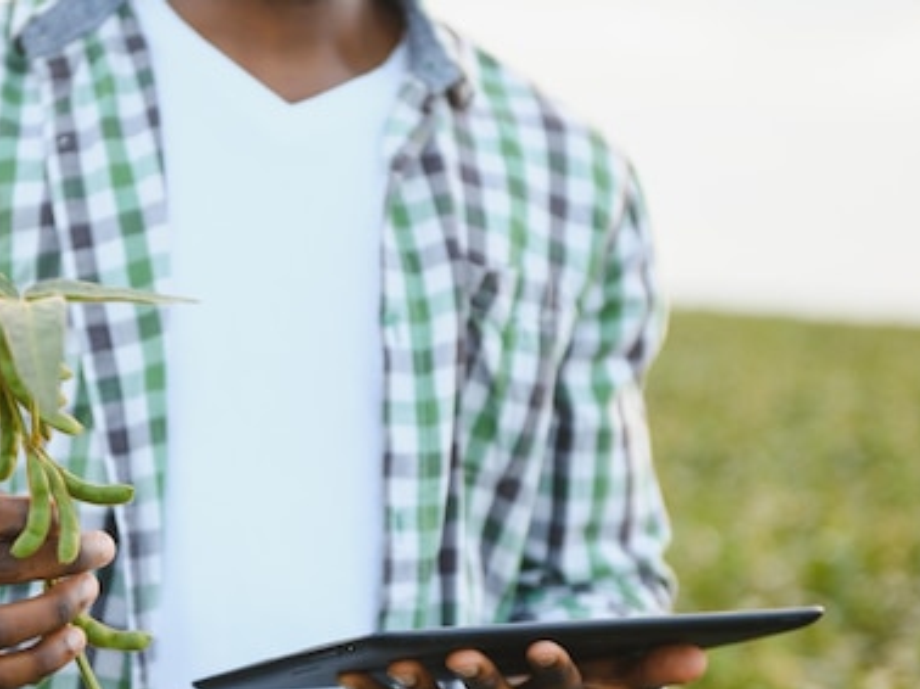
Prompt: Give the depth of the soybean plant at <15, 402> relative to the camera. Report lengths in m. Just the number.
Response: 0.93

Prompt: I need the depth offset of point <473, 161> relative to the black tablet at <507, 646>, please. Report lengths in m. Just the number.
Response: 0.24

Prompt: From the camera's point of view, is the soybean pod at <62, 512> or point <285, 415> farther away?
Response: point <285, 415>

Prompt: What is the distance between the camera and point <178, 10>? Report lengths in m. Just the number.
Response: 1.30

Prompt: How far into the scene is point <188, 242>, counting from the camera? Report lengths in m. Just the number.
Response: 1.24

